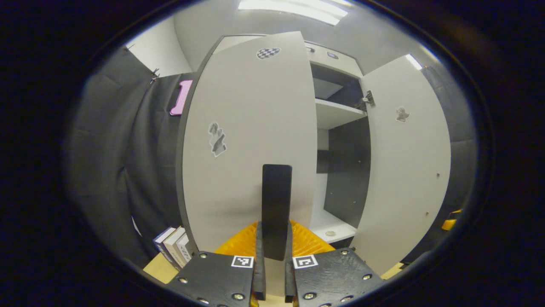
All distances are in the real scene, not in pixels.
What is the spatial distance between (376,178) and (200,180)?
1.468 feet

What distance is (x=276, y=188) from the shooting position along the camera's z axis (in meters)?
0.14

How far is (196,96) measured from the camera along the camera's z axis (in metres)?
0.24

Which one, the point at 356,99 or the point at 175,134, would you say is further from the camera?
the point at 175,134

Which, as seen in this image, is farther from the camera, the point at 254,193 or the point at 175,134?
the point at 175,134

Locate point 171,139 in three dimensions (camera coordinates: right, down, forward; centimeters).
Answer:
(-62.7, -12.0, 69.1)

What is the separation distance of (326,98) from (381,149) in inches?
15.46

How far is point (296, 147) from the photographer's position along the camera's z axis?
0.687 ft

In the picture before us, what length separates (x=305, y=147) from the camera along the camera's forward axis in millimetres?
208

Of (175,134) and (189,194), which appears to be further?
(175,134)

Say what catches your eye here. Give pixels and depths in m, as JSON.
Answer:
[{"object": "shoe cabinet", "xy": [332, 64], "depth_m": 0.309}]

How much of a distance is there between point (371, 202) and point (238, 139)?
41.9cm

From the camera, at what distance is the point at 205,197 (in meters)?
0.22

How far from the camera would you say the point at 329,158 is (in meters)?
0.58

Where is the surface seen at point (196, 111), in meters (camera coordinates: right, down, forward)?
(-0.152, -0.104, 0.236)

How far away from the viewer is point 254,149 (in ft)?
0.71

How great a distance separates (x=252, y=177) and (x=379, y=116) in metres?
0.39

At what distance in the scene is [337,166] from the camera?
521mm
